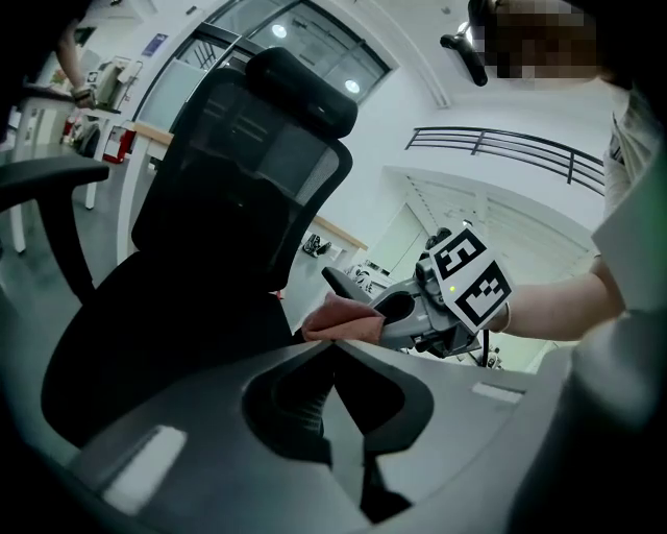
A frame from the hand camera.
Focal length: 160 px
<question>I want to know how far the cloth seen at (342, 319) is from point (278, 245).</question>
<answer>35.4 cm</answer>
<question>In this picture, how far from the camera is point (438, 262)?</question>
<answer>16.1 cm</answer>
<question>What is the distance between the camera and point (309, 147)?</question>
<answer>39.9 cm</answer>
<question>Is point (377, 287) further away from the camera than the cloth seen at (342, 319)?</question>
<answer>yes</answer>
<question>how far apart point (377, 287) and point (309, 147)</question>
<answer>395.7 cm</answer>
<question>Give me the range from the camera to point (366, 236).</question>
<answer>360.9 cm</answer>
